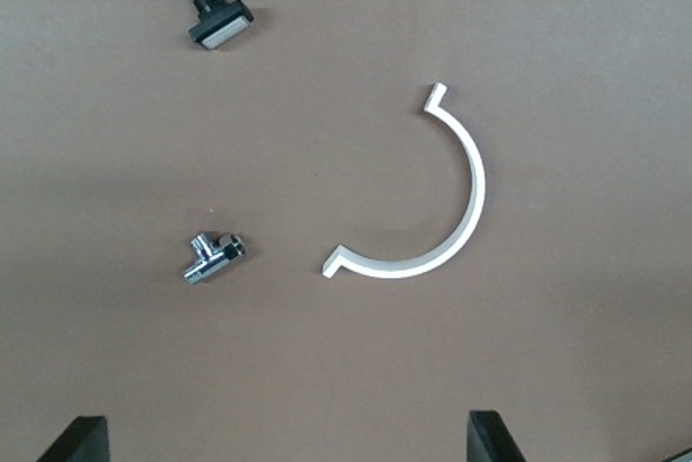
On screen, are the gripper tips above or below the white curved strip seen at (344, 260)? Below
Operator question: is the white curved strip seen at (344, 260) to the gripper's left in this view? No
